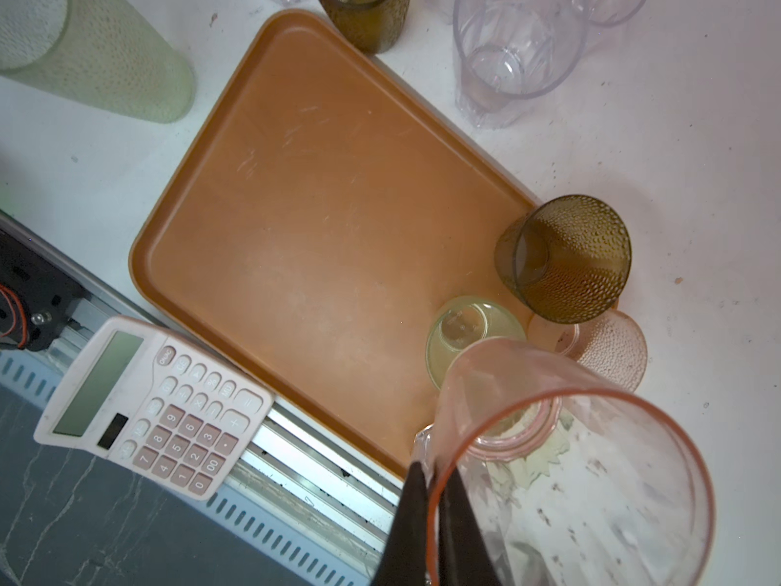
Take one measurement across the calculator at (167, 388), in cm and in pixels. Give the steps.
Physical span ~ 12.0 cm
Edge pixels: (125, 467), (192, 343)
Apparent span = sqrt((192 - 125)**2 + (467 - 343)**2) = 141 px
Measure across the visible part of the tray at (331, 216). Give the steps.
Physical span ~ 27.4 cm
Edge pixels: (250, 374), (436, 118)
Apparent span = sqrt((436 - 250)**2 + (374 - 118)**2) = 316 px
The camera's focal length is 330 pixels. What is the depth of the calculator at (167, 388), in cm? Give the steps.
Distance from the camera = focal length * physical span / apparent span = 330 * 12.0 / 141 = 28.1 cm
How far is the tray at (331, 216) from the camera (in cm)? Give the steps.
Distance from the camera = focal length * physical span / apparent span = 330 * 27.4 / 316 = 28.6 cm
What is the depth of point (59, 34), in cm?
17.2
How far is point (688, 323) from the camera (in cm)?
32.1
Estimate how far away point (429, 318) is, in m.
0.31
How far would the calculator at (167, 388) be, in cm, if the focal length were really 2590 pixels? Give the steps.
Distance from the camera = focal length * physical span / apparent span = 2590 * 12.0 / 141 = 220.4 cm
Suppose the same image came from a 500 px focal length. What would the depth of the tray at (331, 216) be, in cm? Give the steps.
Distance from the camera = focal length * physical span / apparent span = 500 * 27.4 / 316 = 43.4 cm
